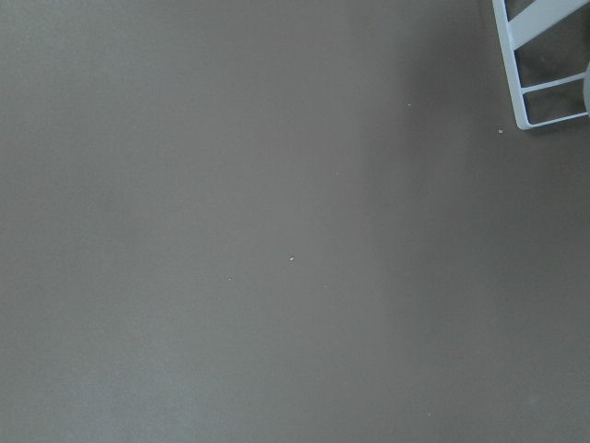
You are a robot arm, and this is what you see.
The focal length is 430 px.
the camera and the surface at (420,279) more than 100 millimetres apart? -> yes
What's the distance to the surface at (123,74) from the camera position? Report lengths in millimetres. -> Roughly 325 millimetres from the viewpoint.
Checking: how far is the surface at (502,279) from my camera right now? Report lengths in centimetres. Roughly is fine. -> About 33 centimetres from the camera.
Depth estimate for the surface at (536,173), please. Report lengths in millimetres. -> Roughly 324 millimetres.
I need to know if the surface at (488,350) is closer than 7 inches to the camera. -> no
